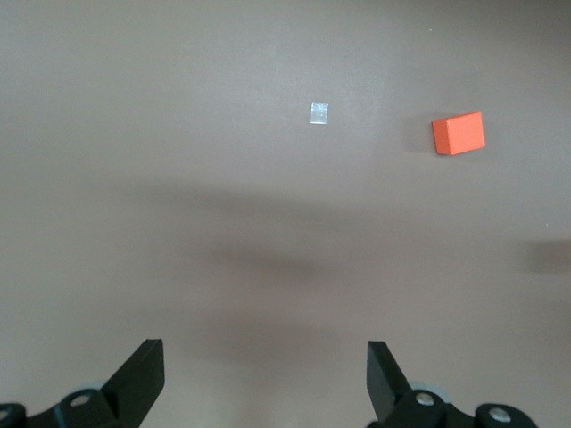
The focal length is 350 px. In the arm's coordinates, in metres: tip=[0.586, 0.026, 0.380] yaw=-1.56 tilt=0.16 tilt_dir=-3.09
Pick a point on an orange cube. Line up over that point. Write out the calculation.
Orange cube: pixel (459, 134)
Where the gripper would land: (279, 195)
Offset right in the image: about 0.254 m
Offset up in the image: about 0.089 m
Image right, in the arm's axes = (cos(yaw), sin(yaw)) = (cos(-1.56), sin(-1.56)) = (0.011, -1.000)
Image up, in the arm's axes = (-sin(yaw), cos(yaw)) = (1.000, 0.011)
Move = offset right * image right + offset up * image up = 0.254 * (0.011, -1.000) + 0.089 * (1.000, 0.011) = (0.092, -0.253) m
Target = tip + move = (0.586, 0.026) + (0.092, -0.253) = (0.678, -0.227) m
Length of the move = sqrt(0.092^2 + (-0.253)^2) = 0.269 m
Lined up already (within 0.02 m)? 0.269 >= 0.02, so no
